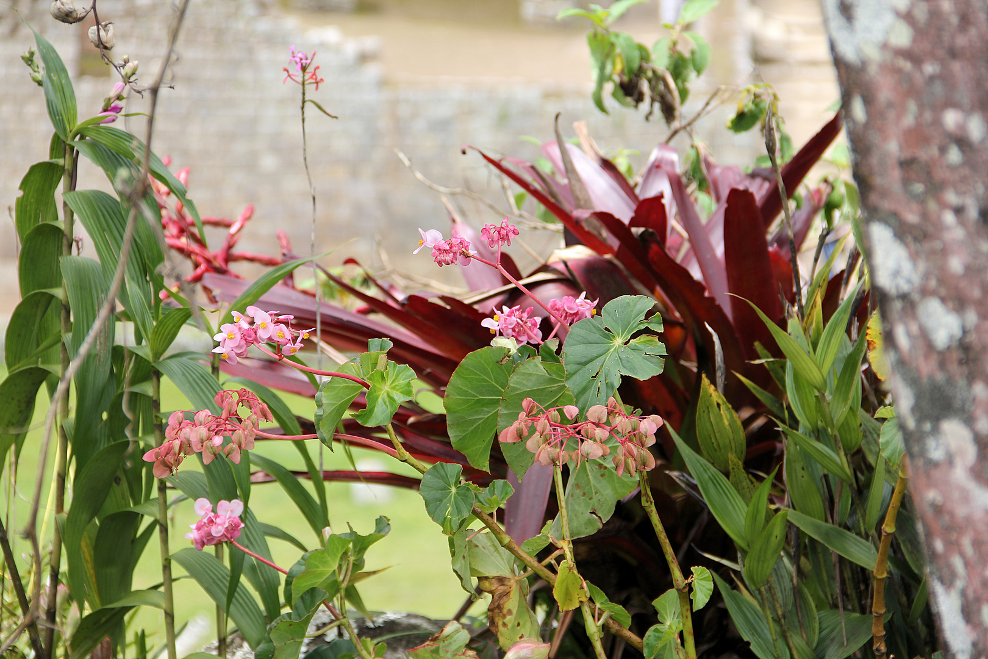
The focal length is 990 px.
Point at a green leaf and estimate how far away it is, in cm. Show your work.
Pixel: (86, 511)
Endpoints: (72, 596), (111, 443)
Size in the image = sqrt((111 - 72)^2 + (596 - 443)^2) = 158 px
Real size ≈ 13.8 cm
Distance = focal length * real size / size in the image = 990 * 13.8 / 158 = 86.5 cm
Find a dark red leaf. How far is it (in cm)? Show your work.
Pixel: (748, 271)
Endpoints: (740, 190), (756, 357)
Size in the image = sqrt((756 - 740)^2 + (357 - 190)^2) = 168 px
Real size ≈ 18.0 cm
Distance = focal length * real size / size in the image = 990 * 18.0 / 168 = 106.1 cm
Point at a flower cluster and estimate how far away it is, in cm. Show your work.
Pixel: (585, 434)
Endpoints: (506, 428), (654, 442)
Size in the image = sqrt((654 - 506)^2 + (442 - 428)^2) = 149 px
Real size ≈ 10.8 cm
Distance = focal length * real size / size in the image = 990 * 10.8 / 149 = 71.8 cm
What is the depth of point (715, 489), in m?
0.841
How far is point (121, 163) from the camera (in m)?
0.909
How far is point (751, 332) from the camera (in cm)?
108.6
